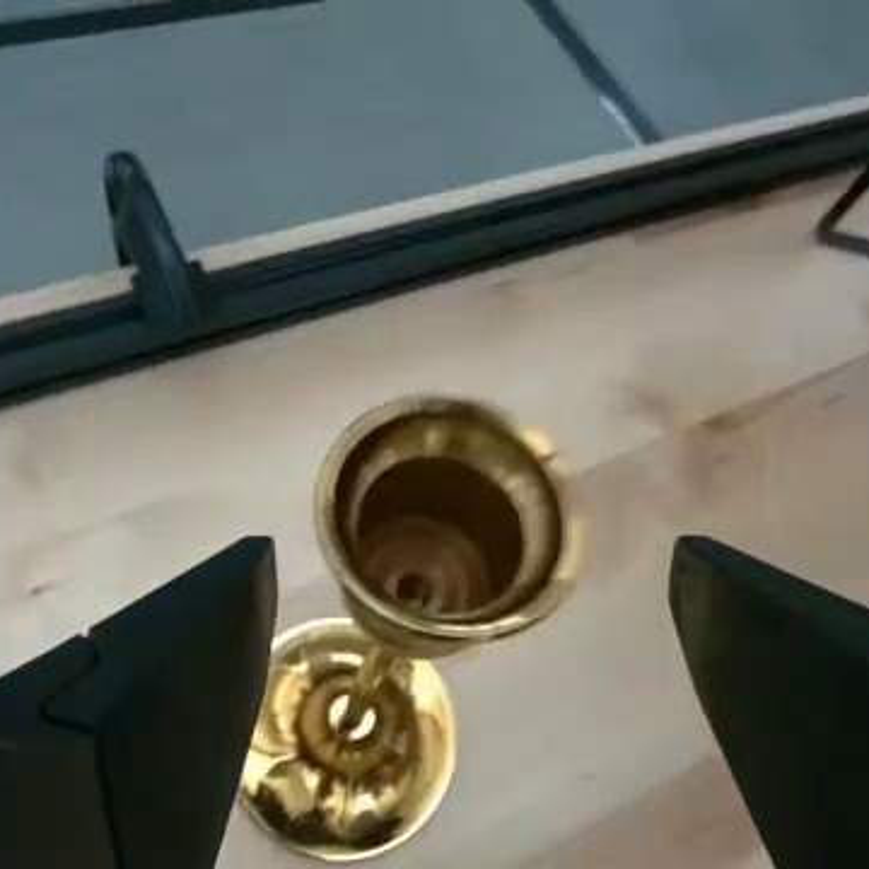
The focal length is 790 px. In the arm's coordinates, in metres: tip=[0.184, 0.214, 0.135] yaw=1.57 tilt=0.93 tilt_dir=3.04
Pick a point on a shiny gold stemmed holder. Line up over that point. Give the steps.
Shiny gold stemmed holder: pixel (336, 735)
Going straight down, the gripper lands at: (381, 765)
Gap right in the picture: about -0.013 m
Gap up in the picture: about 0.007 m
Picture right, in the arm's axes = (cos(yaw), sin(yaw)) = (cos(1.57), sin(1.57)) = (0.001, 1.000)
Picture up, in the arm's axes = (-sin(yaw), cos(yaw)) = (-1.000, 0.001)
Move = gap right * picture right + gap up * picture up = -0.013 * (0.001, 1.000) + 0.007 * (-1.000, 0.001) = (-0.007, -0.013) m
Goal = tip + move = (0.184, 0.214) + (-0.007, -0.013) = (0.177, 0.201) m
Length of the move = sqrt((-0.007)^2 + (-0.013)^2) = 0.015 m
Lined up to begin with (within 0.02 m)? 0.015 < 0.02, so yes
